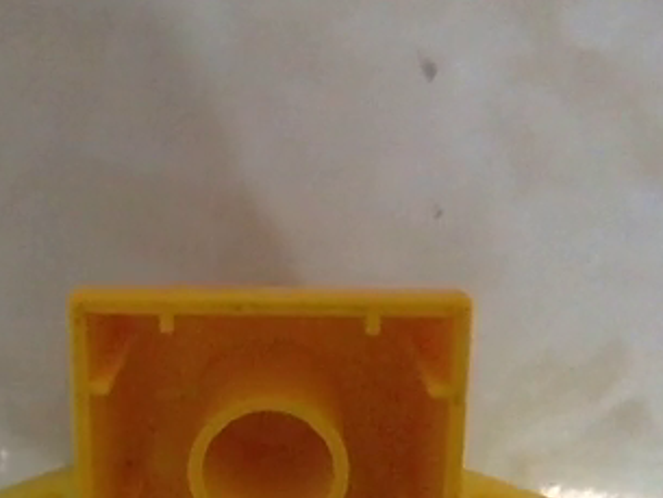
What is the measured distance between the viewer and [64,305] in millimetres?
93

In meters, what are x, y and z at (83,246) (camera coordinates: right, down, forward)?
(-0.027, 0.000, 0.092)

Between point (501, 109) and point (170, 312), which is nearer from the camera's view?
point (170, 312)

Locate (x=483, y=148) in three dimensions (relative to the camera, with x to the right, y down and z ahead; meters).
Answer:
(0.016, -0.011, 0.092)

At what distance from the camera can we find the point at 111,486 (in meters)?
0.075

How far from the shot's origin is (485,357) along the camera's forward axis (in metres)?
0.097

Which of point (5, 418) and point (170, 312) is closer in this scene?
point (170, 312)

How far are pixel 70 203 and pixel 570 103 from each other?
54mm

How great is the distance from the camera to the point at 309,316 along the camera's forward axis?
76 millimetres

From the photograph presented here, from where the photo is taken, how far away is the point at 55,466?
97mm

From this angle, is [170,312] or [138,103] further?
[138,103]

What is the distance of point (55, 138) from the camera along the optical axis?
0.089 metres

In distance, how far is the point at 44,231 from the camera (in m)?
0.091

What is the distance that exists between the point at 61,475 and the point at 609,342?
0.197 ft

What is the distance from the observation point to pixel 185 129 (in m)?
0.090

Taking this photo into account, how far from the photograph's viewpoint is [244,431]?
0.260ft

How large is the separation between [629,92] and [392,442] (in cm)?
4.4

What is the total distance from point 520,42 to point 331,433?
4.6 cm

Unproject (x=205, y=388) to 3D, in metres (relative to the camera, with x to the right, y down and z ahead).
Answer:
(-0.011, 0.012, 0.077)

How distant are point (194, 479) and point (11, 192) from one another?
40 mm
